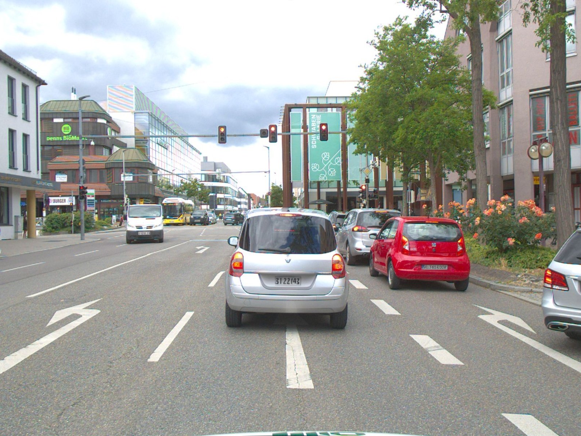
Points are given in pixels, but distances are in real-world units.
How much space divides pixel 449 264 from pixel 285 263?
542 centimetres

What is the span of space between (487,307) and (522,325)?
1.61m

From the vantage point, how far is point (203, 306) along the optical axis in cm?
936

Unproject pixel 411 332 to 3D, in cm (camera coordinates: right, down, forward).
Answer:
(160, 144, 774)

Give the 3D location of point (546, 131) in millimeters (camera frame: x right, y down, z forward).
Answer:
(12959, -4169, 29718)

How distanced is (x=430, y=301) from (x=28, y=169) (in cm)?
3562

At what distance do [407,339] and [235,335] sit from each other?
2156 millimetres

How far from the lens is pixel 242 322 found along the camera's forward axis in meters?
7.84

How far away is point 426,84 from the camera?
25.8 meters

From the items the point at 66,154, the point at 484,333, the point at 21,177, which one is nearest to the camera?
the point at 484,333

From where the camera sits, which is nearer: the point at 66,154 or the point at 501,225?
the point at 501,225

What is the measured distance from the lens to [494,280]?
42.1ft

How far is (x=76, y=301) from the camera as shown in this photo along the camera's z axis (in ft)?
32.2

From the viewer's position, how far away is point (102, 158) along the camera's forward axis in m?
74.1

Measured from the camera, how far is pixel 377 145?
26352mm

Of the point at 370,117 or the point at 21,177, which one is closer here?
the point at 370,117

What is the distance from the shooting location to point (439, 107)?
23.9 meters

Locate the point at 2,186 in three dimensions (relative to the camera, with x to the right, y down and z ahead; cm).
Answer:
(-1744, -179, 3542)

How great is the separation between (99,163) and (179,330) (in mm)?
69887

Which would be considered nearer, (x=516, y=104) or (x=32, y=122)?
(x=516, y=104)

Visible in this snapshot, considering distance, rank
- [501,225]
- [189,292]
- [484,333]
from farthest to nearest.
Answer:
[501,225]
[189,292]
[484,333]

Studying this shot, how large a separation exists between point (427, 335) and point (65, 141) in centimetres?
7813

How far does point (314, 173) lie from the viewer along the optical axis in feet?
216
